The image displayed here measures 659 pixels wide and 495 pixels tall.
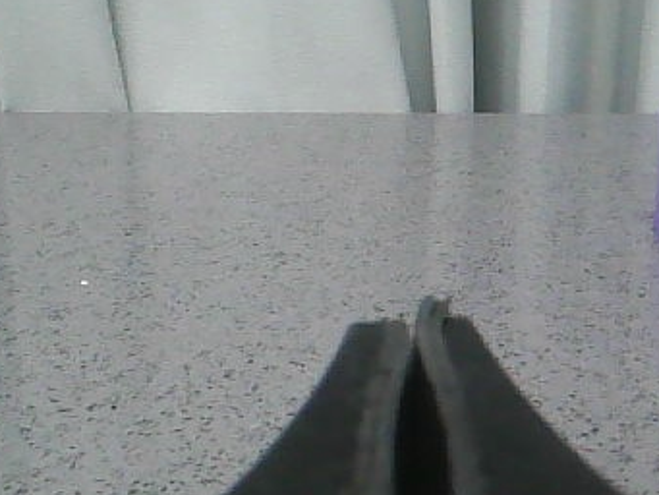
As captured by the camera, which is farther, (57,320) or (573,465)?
(57,320)

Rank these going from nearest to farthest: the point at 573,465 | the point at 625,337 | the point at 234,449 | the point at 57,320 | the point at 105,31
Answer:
1. the point at 573,465
2. the point at 234,449
3. the point at 625,337
4. the point at 57,320
5. the point at 105,31

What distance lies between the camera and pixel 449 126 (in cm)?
61.1

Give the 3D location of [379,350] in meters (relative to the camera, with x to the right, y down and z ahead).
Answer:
(0.006, 0.012, 0.110)

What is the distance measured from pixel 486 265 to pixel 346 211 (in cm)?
9.4

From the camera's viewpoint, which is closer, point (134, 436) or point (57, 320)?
point (134, 436)

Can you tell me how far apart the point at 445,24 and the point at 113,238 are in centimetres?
28.9

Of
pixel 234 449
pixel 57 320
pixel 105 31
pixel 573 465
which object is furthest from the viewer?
pixel 105 31

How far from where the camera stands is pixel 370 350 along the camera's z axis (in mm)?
110

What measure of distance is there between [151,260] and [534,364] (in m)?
0.182

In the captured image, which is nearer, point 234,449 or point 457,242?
point 234,449

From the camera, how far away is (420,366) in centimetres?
10.9

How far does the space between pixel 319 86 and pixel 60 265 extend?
10.75 inches

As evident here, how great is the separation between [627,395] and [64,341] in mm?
200

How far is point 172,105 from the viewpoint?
0.668 meters

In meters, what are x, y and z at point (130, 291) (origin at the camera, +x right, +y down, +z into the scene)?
(-0.081, 0.017, 0.399)

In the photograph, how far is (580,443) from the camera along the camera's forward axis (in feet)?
0.935

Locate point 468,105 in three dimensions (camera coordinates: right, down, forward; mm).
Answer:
(97, -99, 651)

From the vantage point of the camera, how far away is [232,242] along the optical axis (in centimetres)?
44.3

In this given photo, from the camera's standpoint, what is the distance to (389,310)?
372 millimetres

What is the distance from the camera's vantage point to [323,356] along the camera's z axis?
1.120 feet

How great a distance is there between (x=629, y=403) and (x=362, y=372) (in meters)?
0.222

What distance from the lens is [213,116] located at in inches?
25.48
